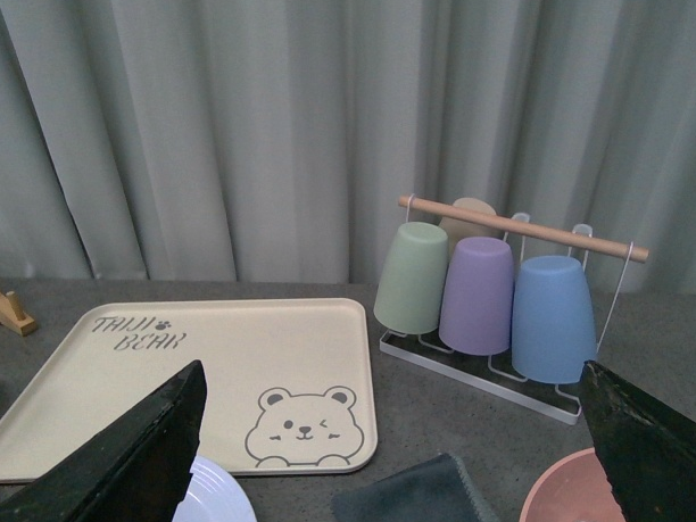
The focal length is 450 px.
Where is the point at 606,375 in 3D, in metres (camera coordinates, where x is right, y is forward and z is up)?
(0.053, 0.092, -0.024)

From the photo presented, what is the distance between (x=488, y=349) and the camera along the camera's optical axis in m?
0.47

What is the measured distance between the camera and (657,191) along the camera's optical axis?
2.022 ft

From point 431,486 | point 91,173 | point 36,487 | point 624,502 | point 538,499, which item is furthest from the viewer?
point 91,173

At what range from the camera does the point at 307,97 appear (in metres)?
0.57

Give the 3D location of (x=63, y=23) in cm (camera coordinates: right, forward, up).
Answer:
(-33.2, 52.7, 27.7)

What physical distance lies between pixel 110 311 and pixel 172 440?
0.63m

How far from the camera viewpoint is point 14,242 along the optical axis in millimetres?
694

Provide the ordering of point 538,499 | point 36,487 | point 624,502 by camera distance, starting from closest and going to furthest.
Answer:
point 36,487, point 624,502, point 538,499

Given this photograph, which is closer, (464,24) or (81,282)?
(464,24)

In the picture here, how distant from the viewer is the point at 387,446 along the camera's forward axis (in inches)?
17.23

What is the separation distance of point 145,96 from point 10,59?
0.574 feet

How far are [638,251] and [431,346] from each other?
9.52 inches

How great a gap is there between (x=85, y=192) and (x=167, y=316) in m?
0.21

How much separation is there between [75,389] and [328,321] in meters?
0.31

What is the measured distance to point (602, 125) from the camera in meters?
0.59

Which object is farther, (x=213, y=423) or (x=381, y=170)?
(x=381, y=170)

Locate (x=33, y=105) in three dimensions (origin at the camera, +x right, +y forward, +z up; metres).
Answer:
(-0.397, 0.568, 0.196)

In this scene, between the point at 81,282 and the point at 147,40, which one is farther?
the point at 81,282

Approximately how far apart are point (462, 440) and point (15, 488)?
42.2 cm

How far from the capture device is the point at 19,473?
1.365ft

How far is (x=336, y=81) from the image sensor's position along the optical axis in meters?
0.57

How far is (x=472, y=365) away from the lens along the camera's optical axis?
0.52 m
